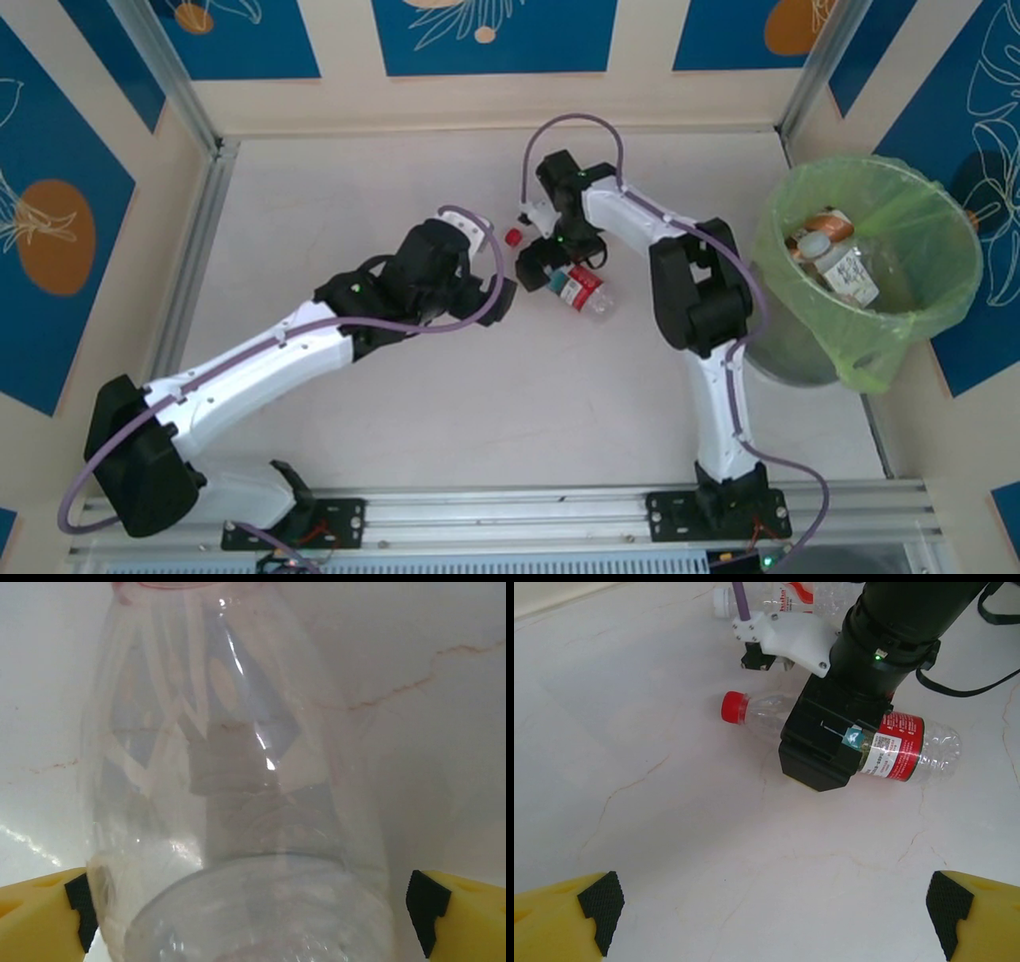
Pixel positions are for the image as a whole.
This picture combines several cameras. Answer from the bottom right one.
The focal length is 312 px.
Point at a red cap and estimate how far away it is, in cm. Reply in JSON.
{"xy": [734, 706], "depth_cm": 30.7}
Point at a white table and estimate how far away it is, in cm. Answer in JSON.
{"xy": [673, 819], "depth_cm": 30.5}
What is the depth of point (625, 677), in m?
0.37
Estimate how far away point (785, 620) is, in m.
0.23
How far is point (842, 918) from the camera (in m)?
0.27
